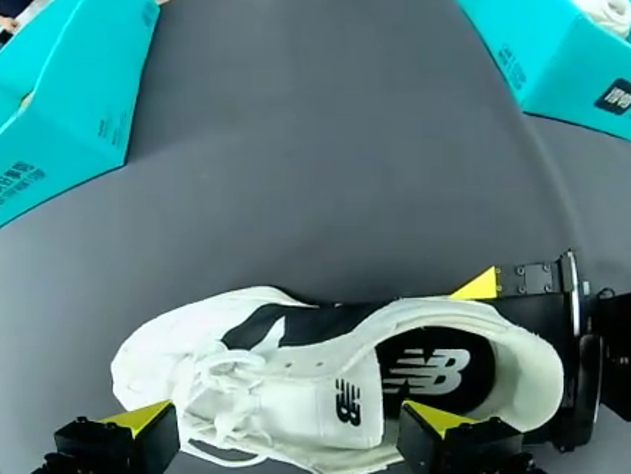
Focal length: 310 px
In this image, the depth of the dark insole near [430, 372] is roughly 17.1 cm.
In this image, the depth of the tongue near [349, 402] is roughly 12.7 cm.
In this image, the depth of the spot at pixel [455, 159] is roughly 23.8 cm.
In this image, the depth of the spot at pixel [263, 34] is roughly 29.5 cm.
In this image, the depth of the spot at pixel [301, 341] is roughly 14.5 cm.
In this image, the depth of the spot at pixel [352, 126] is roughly 25.4 cm.
